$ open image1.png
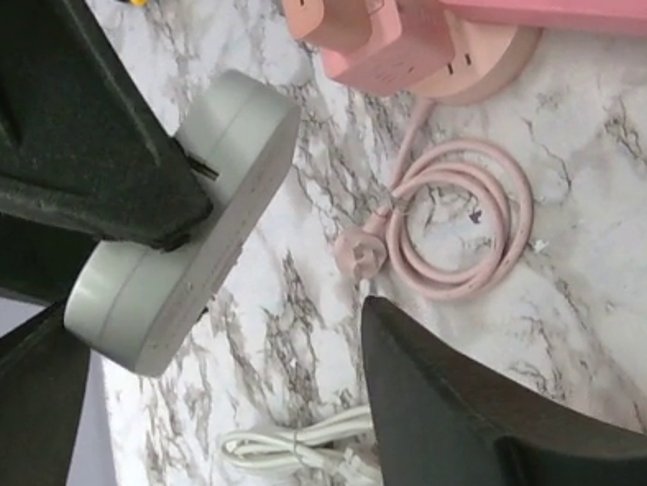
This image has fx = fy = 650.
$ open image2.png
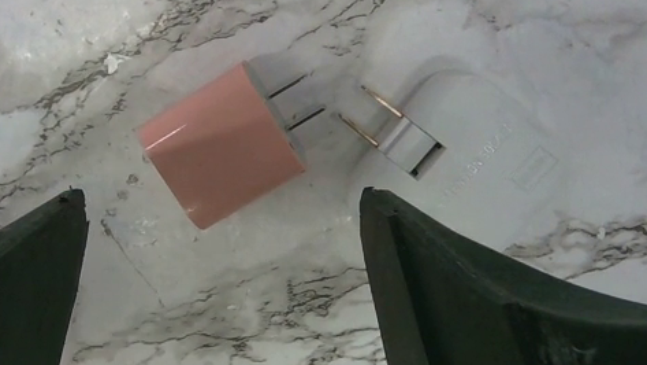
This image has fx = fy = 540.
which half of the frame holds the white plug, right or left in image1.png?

left

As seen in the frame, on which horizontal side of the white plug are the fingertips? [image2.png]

left

